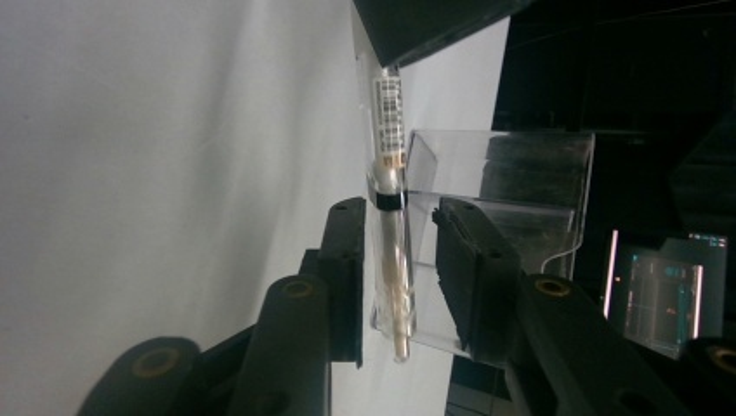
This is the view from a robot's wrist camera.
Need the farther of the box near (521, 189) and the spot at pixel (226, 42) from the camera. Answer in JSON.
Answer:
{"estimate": "box near (521, 189)"}
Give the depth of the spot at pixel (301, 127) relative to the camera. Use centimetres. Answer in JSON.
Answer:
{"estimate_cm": 14.9}
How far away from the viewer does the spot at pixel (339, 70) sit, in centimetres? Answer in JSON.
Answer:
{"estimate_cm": 16.7}
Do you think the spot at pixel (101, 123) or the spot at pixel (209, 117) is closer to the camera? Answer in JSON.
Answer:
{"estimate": "spot at pixel (101, 123)"}
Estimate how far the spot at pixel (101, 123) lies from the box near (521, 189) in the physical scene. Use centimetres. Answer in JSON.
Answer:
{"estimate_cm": 18.4}
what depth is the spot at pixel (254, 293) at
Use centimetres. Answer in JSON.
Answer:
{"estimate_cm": 13.7}
